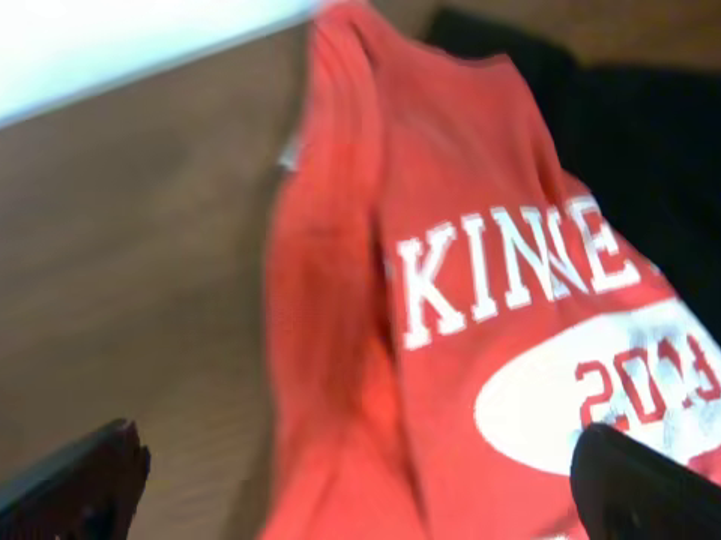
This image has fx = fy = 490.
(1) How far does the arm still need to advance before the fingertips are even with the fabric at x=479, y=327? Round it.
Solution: approx. 0.08 meters
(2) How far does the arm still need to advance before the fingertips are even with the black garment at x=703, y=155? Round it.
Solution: approx. 0.15 meters
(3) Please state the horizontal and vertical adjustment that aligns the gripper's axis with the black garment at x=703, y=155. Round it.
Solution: right: 0.16 meters; up: 0.03 meters
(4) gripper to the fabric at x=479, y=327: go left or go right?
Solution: right
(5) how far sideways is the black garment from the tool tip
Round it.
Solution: right: 0.16 meters
